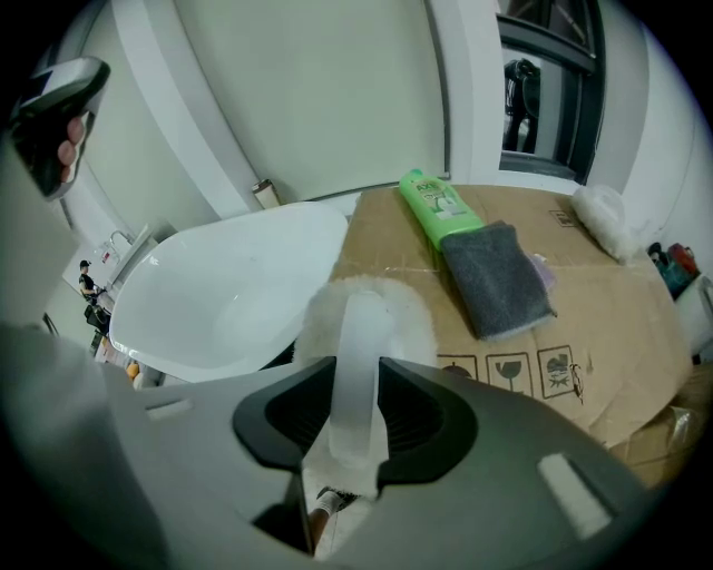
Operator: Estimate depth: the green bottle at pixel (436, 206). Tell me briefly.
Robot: The green bottle at pixel (436, 206) sits about 23.5 centimetres away.
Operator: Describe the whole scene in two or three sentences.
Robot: This is a wide, fisheye view of a light-coloured room, with a gripper in the foreground holding a fluffy white brush. A shiny white basin is on the left, and on the right a brown cardboard surface holds a green bottle, a dark grey cloth and a white bundle. Pale panels and a dark-framed window are behind them, and at the far left a hand holds a dark and white device while someone in dark clothes is visible in the background.
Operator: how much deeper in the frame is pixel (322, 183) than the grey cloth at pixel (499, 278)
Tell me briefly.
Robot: That's about 48.9 centimetres.
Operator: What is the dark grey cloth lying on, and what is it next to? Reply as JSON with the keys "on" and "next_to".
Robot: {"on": "cardboard", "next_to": "green bottle"}
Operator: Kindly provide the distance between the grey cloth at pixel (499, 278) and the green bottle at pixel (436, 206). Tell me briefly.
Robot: It comes to 14.4 centimetres.
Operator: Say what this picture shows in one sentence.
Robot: A gripper holds a fluffy white brush with a white handle in front of a white basin and a sheet of cardboard with cleaning items on it.
